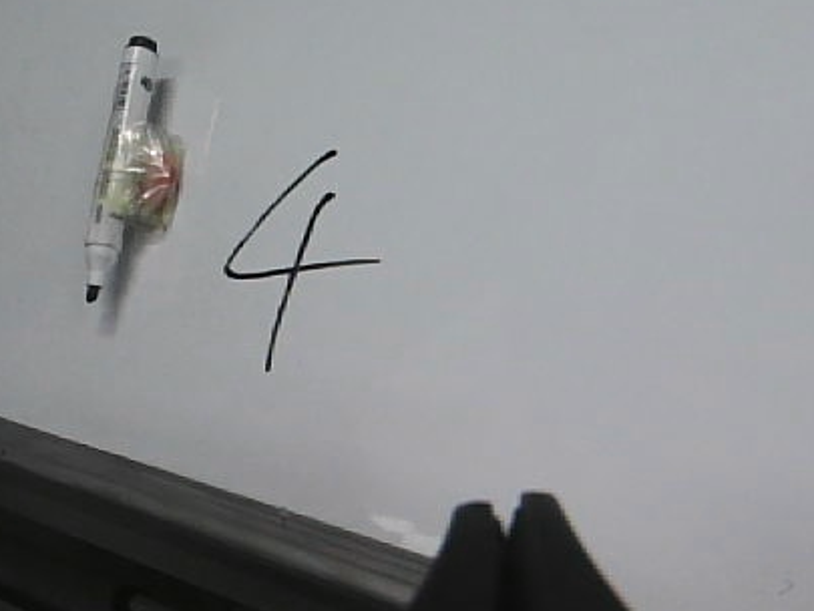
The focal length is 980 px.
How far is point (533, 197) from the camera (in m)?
0.363
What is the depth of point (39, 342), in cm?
47.5
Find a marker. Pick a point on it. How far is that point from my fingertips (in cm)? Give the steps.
Where the fingertips would meet: at (514, 574), depth ~ 11.7 cm
Marker: at (131, 97), depth ~ 46.3 cm
Forward = object depth - fingertip depth = 46.3 - 11.7 = 34.6 cm
Right of the fingertips ~ -17.7 cm
Down from the fingertips ~ -13.0 cm
Straight-line distance = sqrt(forward**2 + right**2 + down**2) = sqrt(34.6**2 + (-17.7)**2 + (-13.0)**2) = 41.0 cm
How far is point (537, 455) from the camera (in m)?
0.333
